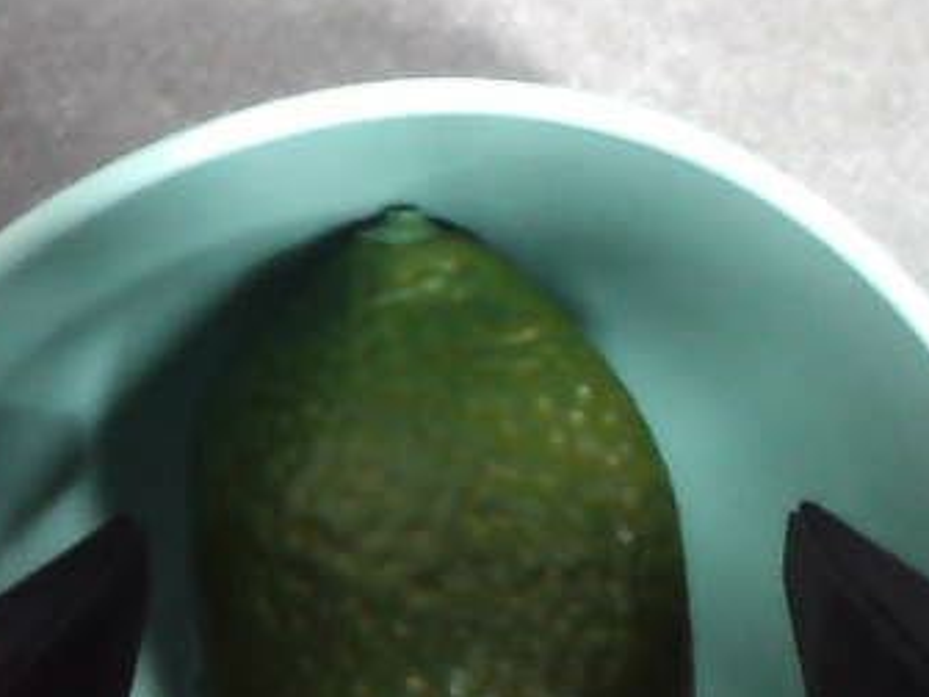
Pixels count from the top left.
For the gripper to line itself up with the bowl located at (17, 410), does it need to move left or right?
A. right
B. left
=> B
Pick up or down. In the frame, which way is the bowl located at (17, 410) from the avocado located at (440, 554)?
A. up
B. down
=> A
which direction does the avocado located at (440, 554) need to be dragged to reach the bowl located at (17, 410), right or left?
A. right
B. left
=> B
